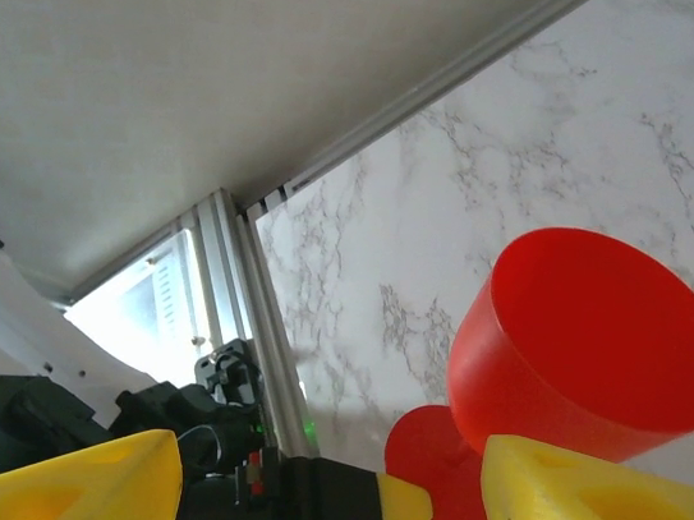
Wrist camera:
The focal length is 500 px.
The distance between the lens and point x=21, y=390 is 27.3 centimetres.
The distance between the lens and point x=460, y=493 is 27.9 centimetres.
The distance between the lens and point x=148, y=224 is 66.3 centimetres.
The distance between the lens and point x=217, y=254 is 60.4 centimetres.
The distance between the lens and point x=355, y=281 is 49.7 centimetres.
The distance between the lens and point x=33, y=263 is 65.2 centimetres.
